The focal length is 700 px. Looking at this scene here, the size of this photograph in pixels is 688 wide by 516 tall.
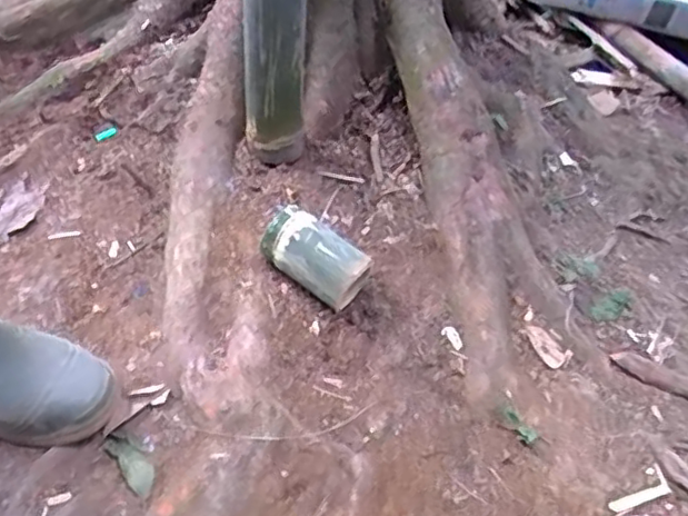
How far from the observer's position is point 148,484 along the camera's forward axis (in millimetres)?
554

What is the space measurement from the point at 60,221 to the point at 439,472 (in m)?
0.492

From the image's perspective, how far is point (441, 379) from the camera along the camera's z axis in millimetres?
652

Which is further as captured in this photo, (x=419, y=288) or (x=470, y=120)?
(x=470, y=120)

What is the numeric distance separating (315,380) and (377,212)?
222 mm

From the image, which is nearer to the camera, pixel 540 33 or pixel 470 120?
pixel 470 120

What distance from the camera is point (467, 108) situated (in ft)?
2.762

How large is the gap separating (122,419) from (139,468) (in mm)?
54

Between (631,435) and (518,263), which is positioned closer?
(631,435)

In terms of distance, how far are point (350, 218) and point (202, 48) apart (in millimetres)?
303

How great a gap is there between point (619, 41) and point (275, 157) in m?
0.846

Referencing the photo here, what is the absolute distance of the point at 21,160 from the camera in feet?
2.728

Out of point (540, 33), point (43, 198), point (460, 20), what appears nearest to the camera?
point (43, 198)

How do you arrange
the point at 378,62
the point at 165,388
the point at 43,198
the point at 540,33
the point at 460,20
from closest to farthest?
the point at 165,388 < the point at 43,198 < the point at 378,62 < the point at 460,20 < the point at 540,33

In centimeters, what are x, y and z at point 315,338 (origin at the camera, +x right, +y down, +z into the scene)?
(-2.8, 7.7, 66.4)

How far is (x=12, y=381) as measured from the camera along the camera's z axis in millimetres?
553

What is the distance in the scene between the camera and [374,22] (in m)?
0.866

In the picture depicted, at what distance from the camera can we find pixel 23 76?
3.174ft

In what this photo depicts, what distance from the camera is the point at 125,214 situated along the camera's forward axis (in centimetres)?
77.4

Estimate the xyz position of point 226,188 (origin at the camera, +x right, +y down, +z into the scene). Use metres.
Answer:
(-0.131, -0.077, 0.766)

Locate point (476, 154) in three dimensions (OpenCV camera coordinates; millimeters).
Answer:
(145, -115, 773)

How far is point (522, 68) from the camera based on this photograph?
3.358 feet

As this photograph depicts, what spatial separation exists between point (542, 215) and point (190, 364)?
463 millimetres
